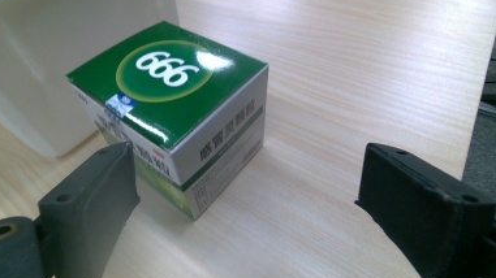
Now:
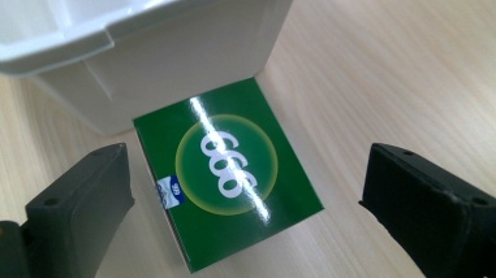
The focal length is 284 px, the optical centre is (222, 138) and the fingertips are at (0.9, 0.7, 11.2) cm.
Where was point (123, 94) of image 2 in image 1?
[55, 78]
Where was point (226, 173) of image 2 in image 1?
[168, 73]
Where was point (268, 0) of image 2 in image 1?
out of view
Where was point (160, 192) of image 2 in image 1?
[111, 109]
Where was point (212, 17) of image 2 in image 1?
out of view
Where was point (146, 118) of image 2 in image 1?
[79, 69]
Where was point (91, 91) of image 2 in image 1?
[18, 67]
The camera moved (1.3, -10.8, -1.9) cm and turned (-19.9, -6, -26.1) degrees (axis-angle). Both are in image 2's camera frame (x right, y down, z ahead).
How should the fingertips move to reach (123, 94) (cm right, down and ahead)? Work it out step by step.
In image 1: (55, 78)
Lens distortion: small
Without the rotation = (55, 78) rotated by (19.9, 6, 26.1) degrees = (137, -104)
Disparity in y = -104 − 94 = -198 px
Pixels from centre = -104 − 138 = -242 px
Depth = (focal length × move down − pixels from centre × move ahead) / disparity = (284 × (-10.8) − (-242) × (-1.9)) / (-198) = (-3067.2 − 459.8) / (-198) = -3527 / (-198) = 17.8 cm
Right of the camera = (x − centre x) × depth / focal length = (123 − 222) × 17.8 / 284 = -6.2 cm
Down from the camera = (y − centre y) × depth / focal length = (94 − 138) × 17.8 / 284 = -2.8 cm
From the fingertips = (right, down, depth) − fingertips = (-6.2, -2.8, 17.8) − (0.9, 0.7, 11.2) = (-7.1, -3.5, 6.6) cm
Between the fingers? no
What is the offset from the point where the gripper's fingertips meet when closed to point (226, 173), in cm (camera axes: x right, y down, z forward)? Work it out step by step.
In image 1: (168, 73)
Lens distortion: small
Without the rotation = (168, 73) rotated by (19.9, 6, 26.1) degrees = (255, -54)
Disparity in y = -54 − 173 = -227 px
Pixels from centre = -54 − 138 = -192 px
Depth = (focal length × move down − pixels from centre × move ahead) / disparity = (284 × (-10.8) − (-192) × (-1.9)) / (-227) = (-3067.2 − 364.8) / (-227) = -3432 / (-227) = 15.1 cm
Right of the camera = (x − centre x) × depth / focal length = (226 − 222) × 15.1 / 284 = 0.2 cm
Down from the camera = (y − centre y) × depth / focal length = (173 − 138) × 15.1 / 284 = 1.9 cm
From the fingertips = (right, down, depth) − fingertips = (0.2, 1.9, 15.1) − (0.9, 0.7, 11.2) = (-0.7, 1.2, 3.9) cm
Between the fingers? no
